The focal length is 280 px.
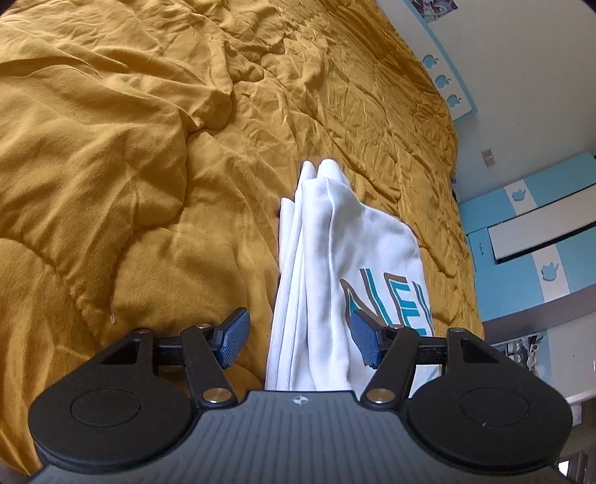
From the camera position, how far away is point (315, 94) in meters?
0.373

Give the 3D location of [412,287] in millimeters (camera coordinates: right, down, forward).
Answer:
(136, 46, 320)

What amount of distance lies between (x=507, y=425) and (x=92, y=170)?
6.32 inches

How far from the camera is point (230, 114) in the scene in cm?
23.0

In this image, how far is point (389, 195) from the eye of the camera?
464 mm

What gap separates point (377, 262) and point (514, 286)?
1.991 meters

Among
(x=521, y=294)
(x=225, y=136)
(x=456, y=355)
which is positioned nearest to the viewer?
(x=456, y=355)

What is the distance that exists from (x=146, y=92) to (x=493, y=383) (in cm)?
23.1

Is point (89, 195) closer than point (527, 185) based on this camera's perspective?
Yes

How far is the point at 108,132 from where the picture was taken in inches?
4.07

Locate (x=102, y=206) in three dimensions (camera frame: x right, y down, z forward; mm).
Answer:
(-81, -18, 92)

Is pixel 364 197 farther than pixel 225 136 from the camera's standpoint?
Yes

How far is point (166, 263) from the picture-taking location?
0.116m

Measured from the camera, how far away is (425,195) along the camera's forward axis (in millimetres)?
628

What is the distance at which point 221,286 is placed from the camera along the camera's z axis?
0.139 metres

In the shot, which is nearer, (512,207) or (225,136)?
(225,136)

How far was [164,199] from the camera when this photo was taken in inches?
5.20

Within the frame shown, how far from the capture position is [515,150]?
1725 millimetres

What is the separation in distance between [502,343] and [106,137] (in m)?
2.384

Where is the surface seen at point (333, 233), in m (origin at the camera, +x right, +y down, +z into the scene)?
(0.026, -0.014, 0.225)

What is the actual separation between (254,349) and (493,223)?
249.7cm

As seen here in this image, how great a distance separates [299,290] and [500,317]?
2072 millimetres

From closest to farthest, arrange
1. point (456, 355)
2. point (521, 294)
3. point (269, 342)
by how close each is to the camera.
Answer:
point (456, 355) → point (269, 342) → point (521, 294)
